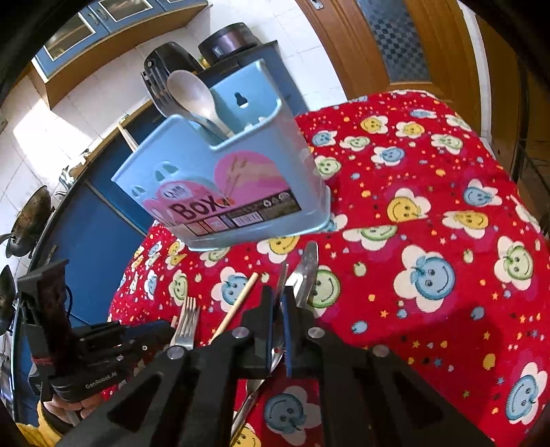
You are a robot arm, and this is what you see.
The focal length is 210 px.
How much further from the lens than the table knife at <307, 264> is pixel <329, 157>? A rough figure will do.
9 cm.
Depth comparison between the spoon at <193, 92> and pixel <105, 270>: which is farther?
Pixel <105, 270>.
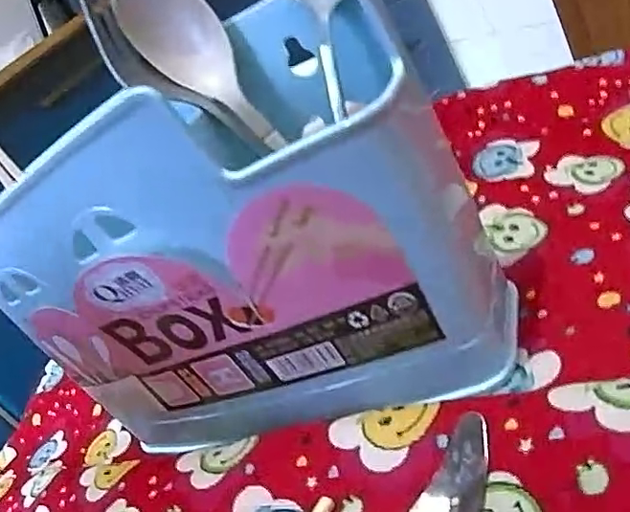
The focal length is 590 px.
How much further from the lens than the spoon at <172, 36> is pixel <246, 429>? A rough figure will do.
3 cm.
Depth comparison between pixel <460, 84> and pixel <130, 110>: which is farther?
Pixel <460, 84>.
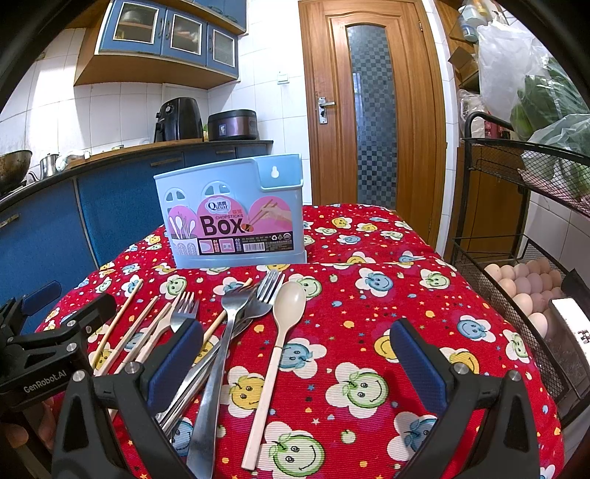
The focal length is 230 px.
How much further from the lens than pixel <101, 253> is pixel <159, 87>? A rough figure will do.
44 cm.
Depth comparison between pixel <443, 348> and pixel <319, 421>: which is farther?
Pixel <443, 348>.
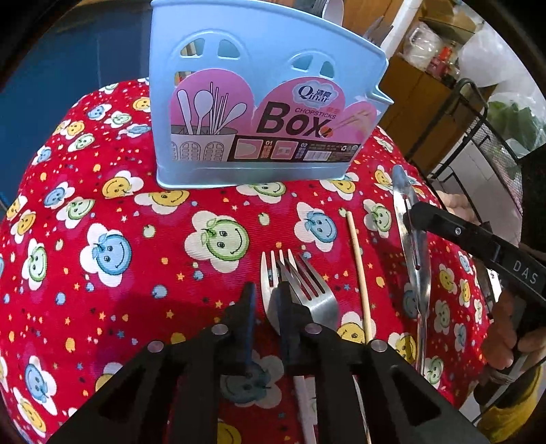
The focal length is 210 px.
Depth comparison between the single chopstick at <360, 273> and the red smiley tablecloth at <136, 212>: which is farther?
The single chopstick.
